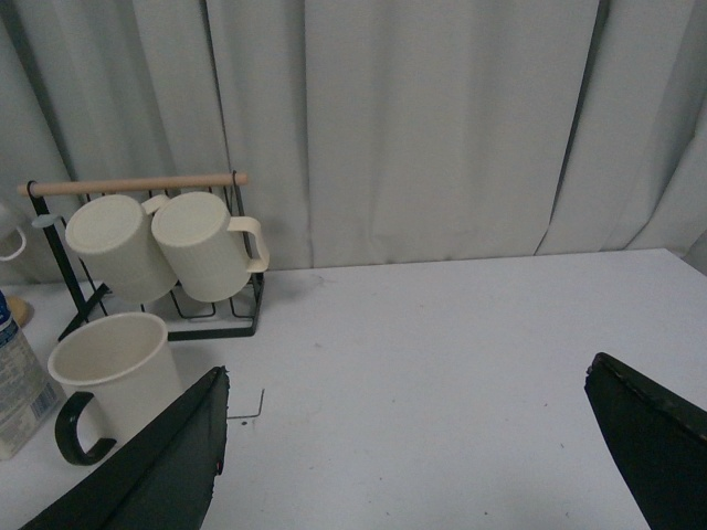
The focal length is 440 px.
Looking at the surface at column 172, row 432 and the surface at column 584, row 328, the camera sits closer to the surface at column 172, row 432.
The camera is separated from the surface at column 430, row 166 by 0.56 meters.
Of the surface at column 167, row 263 and the surface at column 162, row 381, the shallower in depth is the surface at column 162, row 381.
The distance from the camera to the surface at column 252, row 197 is 0.57 meters.
As the crow flies, the surface at column 267, row 146 to the surface at column 162, row 381 is 0.29 meters.
The depth at the surface at column 267, row 146 is 0.53 meters.
Measured in 3D, the distance from the surface at column 252, row 197 to the surface at column 430, row 166 is 0.23 meters.
